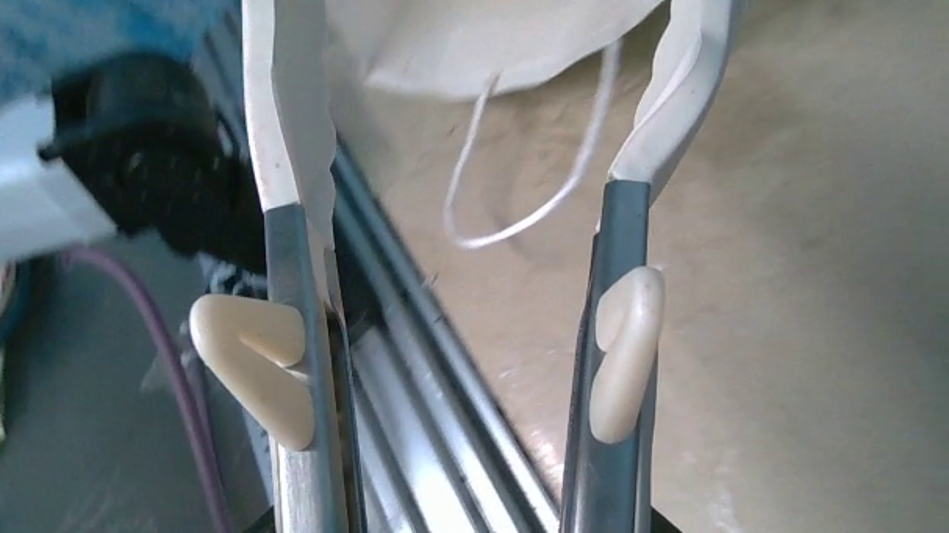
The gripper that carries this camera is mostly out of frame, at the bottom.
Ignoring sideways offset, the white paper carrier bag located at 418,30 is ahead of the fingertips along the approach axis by 33cm.
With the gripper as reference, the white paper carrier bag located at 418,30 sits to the left.
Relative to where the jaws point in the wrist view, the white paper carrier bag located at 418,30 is 6cm up.
